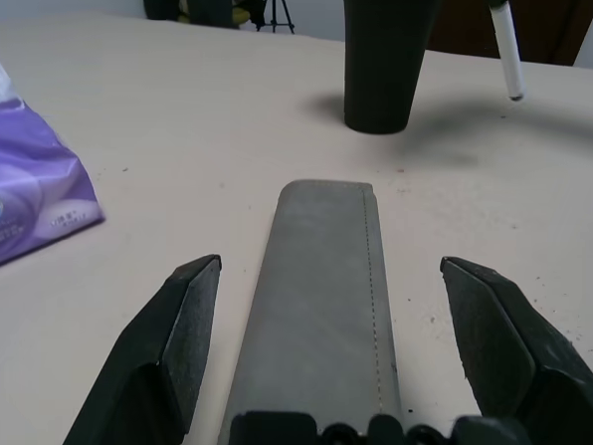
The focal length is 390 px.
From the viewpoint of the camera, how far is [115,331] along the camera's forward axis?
0.578ft

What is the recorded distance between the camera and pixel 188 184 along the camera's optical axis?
28.1 centimetres

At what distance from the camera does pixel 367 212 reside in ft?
0.678

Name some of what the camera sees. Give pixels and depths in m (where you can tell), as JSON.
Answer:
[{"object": "grey glasses case", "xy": [318, 304]}, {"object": "black cup", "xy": [383, 65], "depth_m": 0.313}]

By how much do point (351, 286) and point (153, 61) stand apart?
1.759 feet

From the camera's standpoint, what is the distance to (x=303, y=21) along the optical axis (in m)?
2.222

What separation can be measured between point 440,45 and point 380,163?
2.000m

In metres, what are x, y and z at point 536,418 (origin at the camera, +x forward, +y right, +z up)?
(0.076, 0.048, -0.039)

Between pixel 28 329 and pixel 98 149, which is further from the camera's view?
pixel 98 149

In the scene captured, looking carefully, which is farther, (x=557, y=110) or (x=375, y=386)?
(x=557, y=110)

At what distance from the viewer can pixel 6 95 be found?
0.705 ft

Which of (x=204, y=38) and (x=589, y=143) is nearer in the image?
(x=589, y=143)

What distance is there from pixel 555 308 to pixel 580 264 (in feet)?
0.143

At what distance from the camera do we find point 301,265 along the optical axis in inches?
6.80

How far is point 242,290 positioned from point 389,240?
0.092 meters

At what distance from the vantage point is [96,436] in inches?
2.34

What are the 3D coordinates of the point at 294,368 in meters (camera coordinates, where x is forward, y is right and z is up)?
(0.132, -0.001, -0.050)

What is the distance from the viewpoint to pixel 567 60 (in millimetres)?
1840
